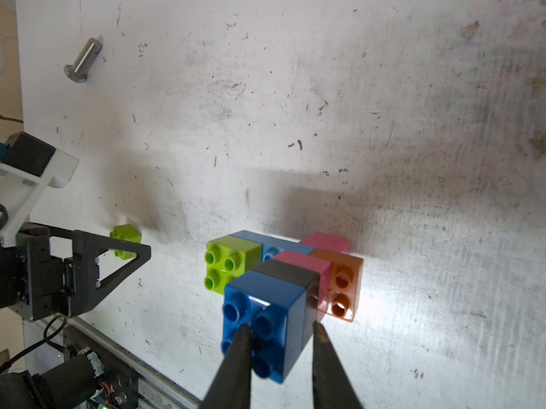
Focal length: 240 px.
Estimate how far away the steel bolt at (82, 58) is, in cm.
33.7
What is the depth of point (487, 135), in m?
0.151
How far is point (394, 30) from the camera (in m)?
0.170
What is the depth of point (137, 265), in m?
0.276
